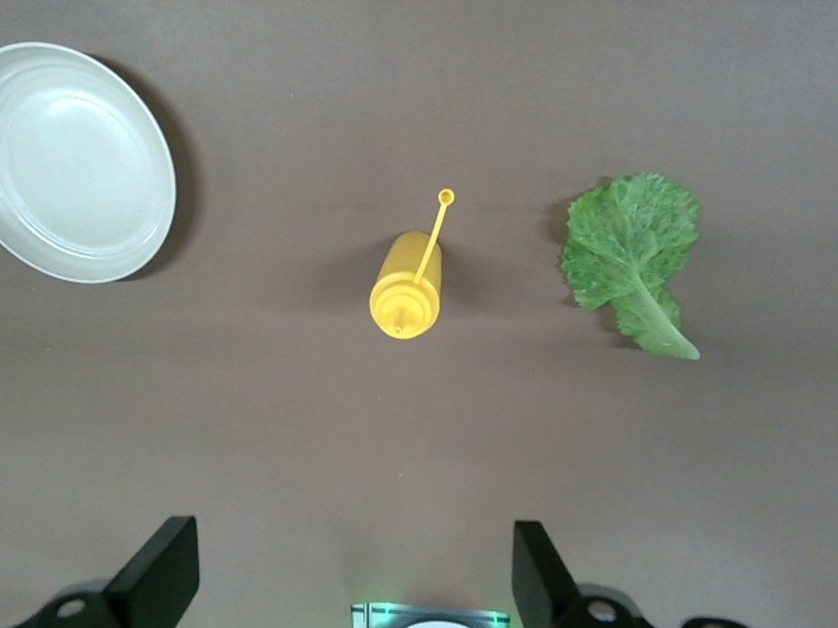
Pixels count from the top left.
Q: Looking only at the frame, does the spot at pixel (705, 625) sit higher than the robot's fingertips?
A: No.
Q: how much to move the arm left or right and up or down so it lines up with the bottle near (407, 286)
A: The offset is 2.0 centimetres to the right and 7.1 centimetres up.
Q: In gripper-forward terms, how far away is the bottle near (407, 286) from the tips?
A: Estimated 19.4 centimetres.
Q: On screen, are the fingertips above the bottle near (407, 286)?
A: No.
